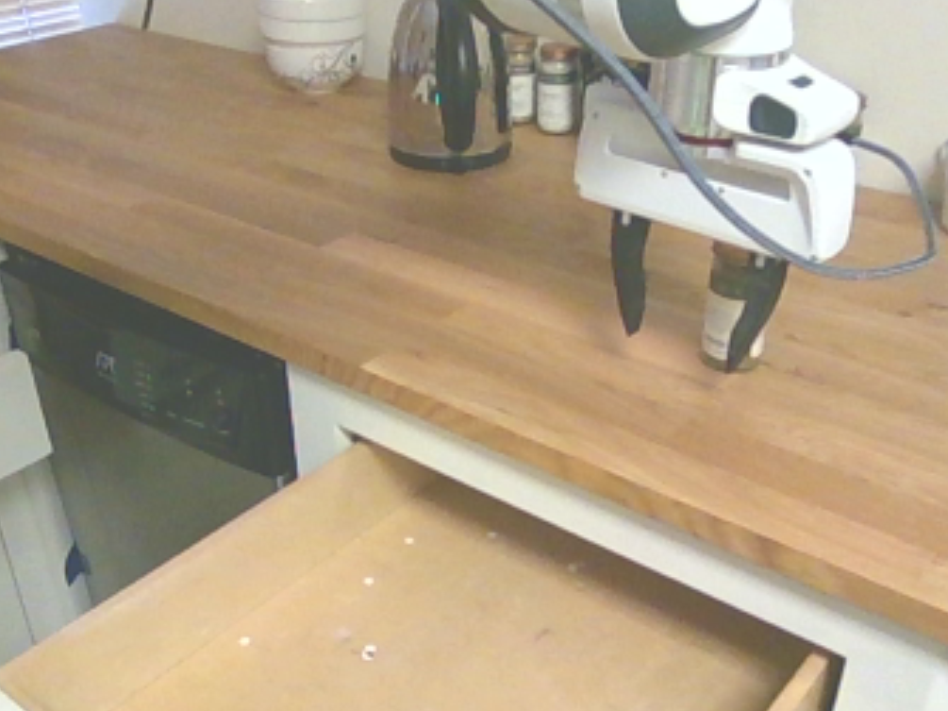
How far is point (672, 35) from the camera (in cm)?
58.6
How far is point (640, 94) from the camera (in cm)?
74.3
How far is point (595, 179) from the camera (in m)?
0.779
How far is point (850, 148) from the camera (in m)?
0.674
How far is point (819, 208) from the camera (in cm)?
66.3
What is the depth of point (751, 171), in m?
0.693
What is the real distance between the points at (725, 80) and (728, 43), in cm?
2.1
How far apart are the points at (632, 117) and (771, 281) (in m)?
0.143
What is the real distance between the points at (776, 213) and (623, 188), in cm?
11.6
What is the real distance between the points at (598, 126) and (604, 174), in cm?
3.3
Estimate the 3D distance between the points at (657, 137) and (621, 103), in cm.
3.6
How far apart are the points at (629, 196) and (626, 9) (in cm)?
20.0
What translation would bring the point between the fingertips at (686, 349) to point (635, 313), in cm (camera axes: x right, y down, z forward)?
-3.6, -2.8, 0.9
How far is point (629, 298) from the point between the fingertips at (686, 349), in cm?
5.5
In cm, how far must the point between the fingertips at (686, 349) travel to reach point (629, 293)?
5.8
